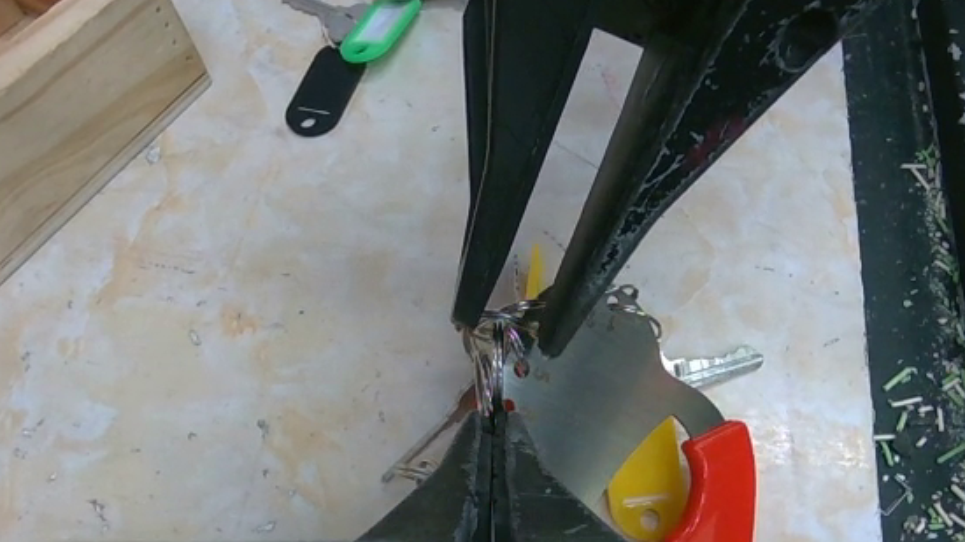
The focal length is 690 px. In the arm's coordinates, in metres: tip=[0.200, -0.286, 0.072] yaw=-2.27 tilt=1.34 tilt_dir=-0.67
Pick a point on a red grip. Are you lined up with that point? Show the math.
Red grip: pixel (714, 534)
Going straight down, the gripper lands at: (518, 500)
Error right in the image ≈ 0.051 m
Error up in the image ≈ -0.016 m
Image right, in the arm's axes = (cos(yaw), sin(yaw)) = (cos(-2.27), sin(-2.27)) = (-0.644, -0.765)
Image up, in the arm's axes = (-sin(yaw), cos(yaw)) = (0.765, -0.644)
Move = error right × image right + error up × image up = 0.051 × (-0.644, -0.765) + (-0.016) × (0.765, -0.644) = (-0.045, -0.029) m
New position = tip + move = (0.200, -0.286) + (-0.045, -0.029) = (0.155, -0.315) m
Distance to move = √((-0.045)² + (-0.029)²) = 0.054 m
Lined up (within 0.02 m)? 0.054 ≥ 0.02, so no
